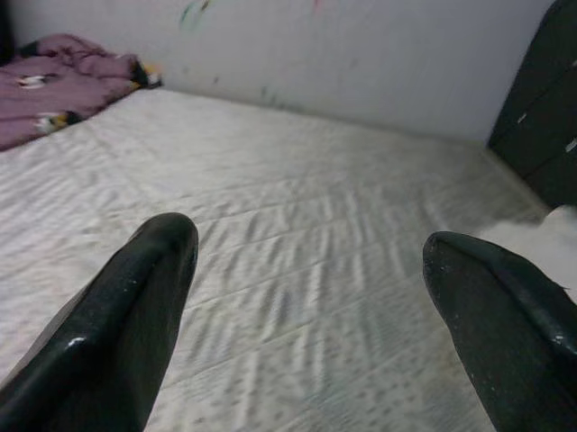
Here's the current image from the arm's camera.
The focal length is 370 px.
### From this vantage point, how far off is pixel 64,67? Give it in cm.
128.9

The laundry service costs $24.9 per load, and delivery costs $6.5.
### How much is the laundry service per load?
$24.9 per load

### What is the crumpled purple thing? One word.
Blanket

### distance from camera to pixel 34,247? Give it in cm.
57.3

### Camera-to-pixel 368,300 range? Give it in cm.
57.8

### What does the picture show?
Two dark gripper fingers reach over a pale, wrinkled sheet, with purple bedding at the upper left, a light wall behind and something dark at the right.

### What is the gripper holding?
The gripper isn't holding anything.

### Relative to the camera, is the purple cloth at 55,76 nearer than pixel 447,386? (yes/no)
No

